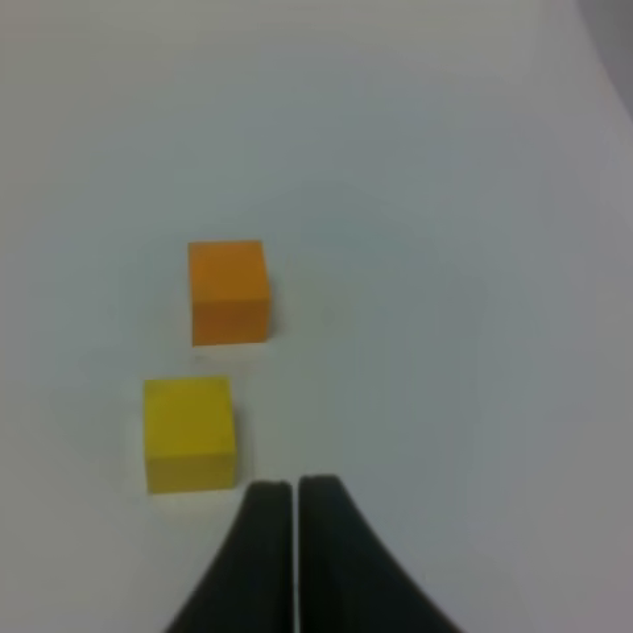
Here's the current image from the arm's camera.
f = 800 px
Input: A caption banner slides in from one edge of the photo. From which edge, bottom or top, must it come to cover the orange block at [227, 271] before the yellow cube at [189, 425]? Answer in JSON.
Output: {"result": "top"}
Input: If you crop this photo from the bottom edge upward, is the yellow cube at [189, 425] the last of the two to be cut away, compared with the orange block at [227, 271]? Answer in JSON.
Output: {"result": "no"}
